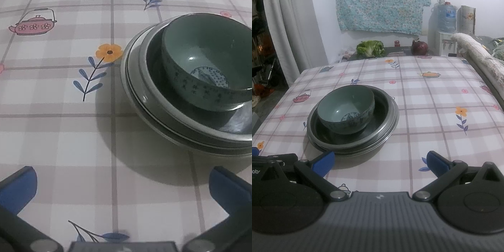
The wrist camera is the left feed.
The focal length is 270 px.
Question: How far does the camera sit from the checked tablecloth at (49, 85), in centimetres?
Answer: 29.8 centimetres

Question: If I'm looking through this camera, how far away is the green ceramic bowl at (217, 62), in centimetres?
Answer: 28.9 centimetres

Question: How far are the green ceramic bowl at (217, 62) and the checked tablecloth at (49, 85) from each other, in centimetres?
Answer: 19.7 centimetres

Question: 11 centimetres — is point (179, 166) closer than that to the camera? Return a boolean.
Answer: False

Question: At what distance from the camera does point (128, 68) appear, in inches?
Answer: 9.9 inches

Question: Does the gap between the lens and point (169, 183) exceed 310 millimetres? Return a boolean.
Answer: False

